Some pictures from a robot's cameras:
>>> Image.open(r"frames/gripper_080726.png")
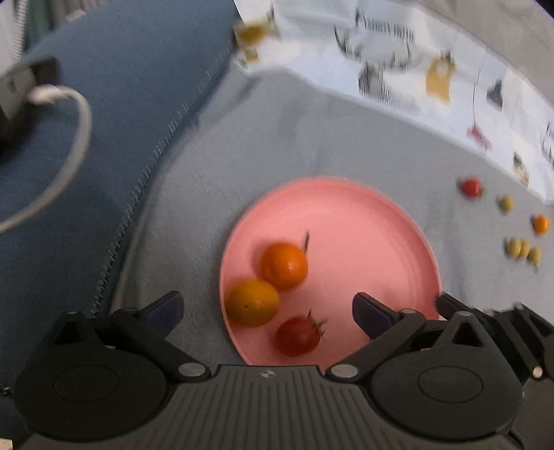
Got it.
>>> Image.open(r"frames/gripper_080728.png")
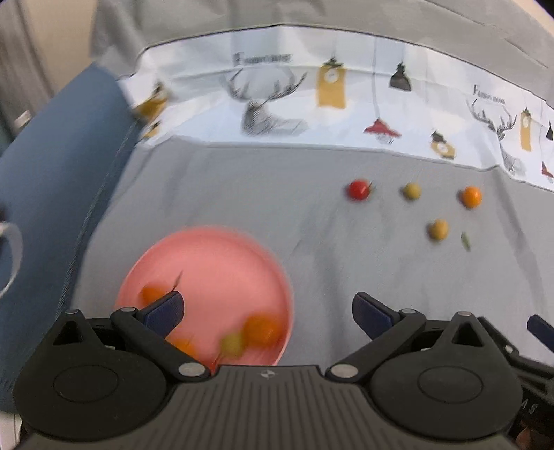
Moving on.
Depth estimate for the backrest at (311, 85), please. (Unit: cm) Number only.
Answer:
49.6
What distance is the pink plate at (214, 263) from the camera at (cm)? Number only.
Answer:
30.4
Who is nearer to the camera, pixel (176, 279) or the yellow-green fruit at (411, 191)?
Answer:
pixel (176, 279)
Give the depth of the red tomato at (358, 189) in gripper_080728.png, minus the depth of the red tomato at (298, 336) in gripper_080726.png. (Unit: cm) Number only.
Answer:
18.8
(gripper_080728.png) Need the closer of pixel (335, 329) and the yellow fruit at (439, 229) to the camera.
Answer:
pixel (335, 329)
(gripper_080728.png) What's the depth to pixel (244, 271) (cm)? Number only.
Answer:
29.8
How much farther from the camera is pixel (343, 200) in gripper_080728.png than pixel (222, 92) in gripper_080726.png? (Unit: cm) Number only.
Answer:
5.3
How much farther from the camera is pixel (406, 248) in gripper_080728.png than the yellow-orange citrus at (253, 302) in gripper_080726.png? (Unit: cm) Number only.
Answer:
15.4
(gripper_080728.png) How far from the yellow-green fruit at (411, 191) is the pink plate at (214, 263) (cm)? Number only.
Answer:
31.1
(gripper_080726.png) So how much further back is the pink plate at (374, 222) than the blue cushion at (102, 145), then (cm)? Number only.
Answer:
10.8
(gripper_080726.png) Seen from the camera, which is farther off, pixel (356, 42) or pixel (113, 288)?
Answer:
pixel (356, 42)
